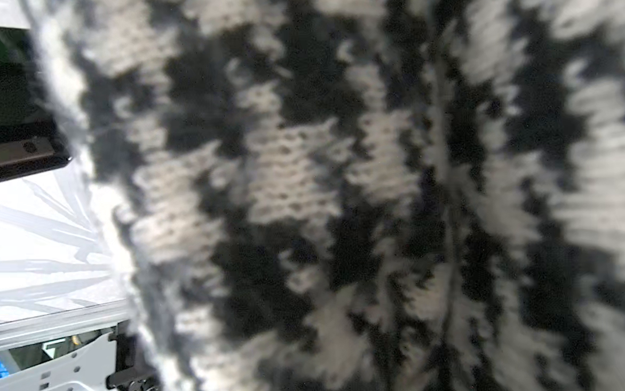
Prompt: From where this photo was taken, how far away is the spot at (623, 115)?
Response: 1.6 inches

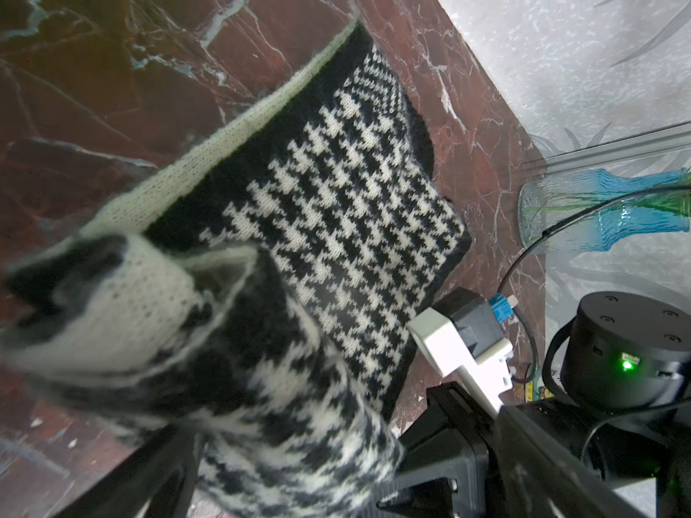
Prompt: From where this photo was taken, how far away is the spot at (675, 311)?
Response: 7.0 inches

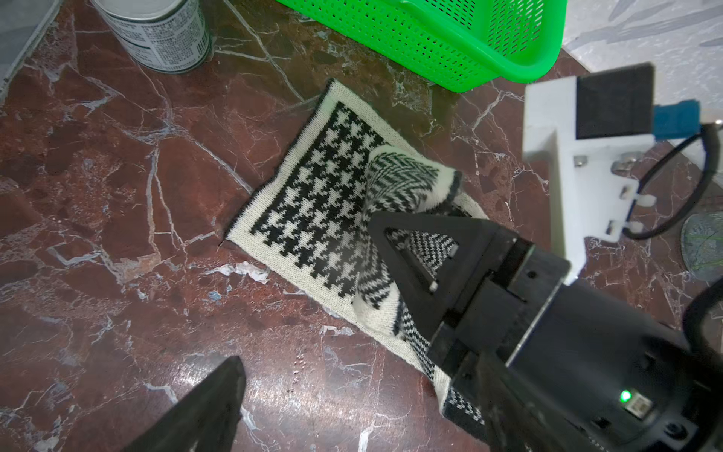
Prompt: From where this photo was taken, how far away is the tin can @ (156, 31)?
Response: 7.5 inches

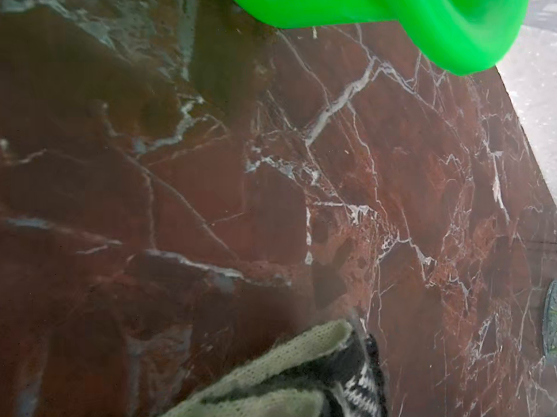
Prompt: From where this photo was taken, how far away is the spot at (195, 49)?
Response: 6.3 inches

